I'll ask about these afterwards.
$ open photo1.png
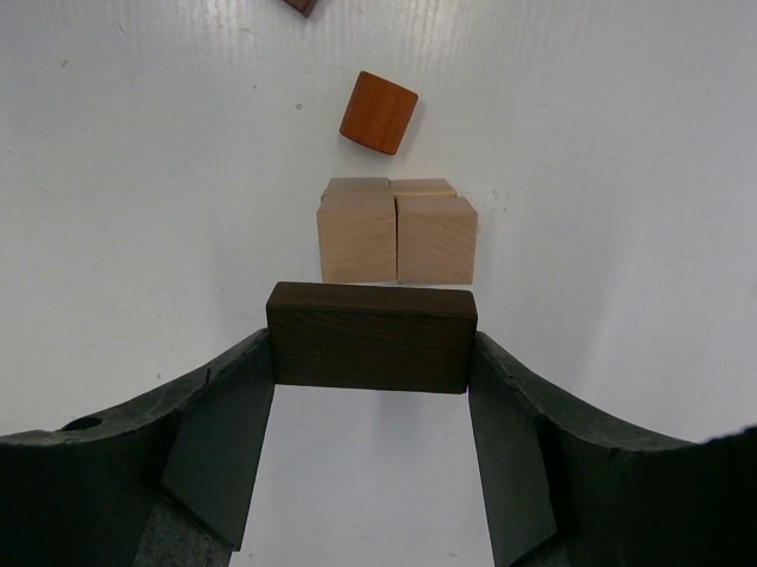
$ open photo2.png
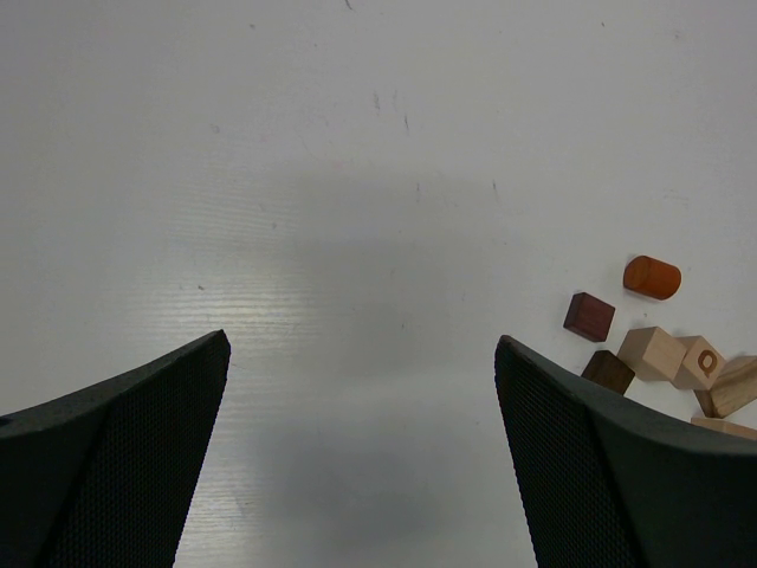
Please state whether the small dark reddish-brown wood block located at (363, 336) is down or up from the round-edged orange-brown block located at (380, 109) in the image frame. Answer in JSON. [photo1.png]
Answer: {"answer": "down"}
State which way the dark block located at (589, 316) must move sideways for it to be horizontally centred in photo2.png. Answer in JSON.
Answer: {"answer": "left"}
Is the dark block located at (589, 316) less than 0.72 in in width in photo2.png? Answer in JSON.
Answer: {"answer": false}
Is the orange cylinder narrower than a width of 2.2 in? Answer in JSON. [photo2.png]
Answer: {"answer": true}
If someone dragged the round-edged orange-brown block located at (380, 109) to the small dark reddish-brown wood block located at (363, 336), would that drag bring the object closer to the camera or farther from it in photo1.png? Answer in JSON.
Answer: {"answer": "closer"}
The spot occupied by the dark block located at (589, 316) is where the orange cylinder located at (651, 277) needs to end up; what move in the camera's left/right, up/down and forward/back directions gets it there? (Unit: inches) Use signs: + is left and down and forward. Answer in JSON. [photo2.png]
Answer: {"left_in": 1.9, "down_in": 1.2, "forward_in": -0.1}
